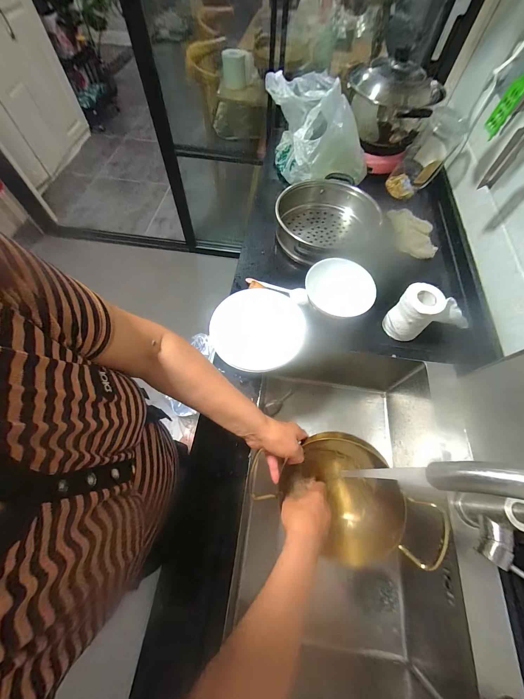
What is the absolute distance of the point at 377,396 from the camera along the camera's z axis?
0.70 m

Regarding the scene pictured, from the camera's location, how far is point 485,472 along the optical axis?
198 mm

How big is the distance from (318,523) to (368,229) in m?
0.75

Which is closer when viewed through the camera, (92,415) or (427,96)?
(92,415)

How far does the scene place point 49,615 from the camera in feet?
0.55

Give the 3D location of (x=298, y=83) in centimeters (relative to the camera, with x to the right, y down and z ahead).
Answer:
(11.3, -82.0, 81.3)

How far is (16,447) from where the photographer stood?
17.1 centimetres

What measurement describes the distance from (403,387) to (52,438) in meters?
0.69

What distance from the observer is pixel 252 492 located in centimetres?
41.2

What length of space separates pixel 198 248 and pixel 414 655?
1806mm

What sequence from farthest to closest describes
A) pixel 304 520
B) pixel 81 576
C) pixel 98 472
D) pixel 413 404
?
1. pixel 413 404
2. pixel 304 520
3. pixel 98 472
4. pixel 81 576

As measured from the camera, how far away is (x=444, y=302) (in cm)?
52.0

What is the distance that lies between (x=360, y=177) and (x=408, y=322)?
1.798 feet

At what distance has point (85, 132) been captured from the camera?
80.50 inches

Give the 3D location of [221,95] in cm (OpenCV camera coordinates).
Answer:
(-22.7, -143.7, 149.0)

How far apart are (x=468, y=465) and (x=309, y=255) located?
1.699 ft

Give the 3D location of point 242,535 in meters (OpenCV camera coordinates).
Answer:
(-0.029, 0.280, 0.397)

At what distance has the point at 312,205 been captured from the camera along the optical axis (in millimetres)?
793

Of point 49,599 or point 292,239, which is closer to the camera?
point 49,599

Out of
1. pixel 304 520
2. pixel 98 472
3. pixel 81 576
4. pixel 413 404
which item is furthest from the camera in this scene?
pixel 413 404

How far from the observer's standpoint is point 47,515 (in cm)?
18.4

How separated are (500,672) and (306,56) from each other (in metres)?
2.11

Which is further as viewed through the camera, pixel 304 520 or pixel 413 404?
pixel 413 404
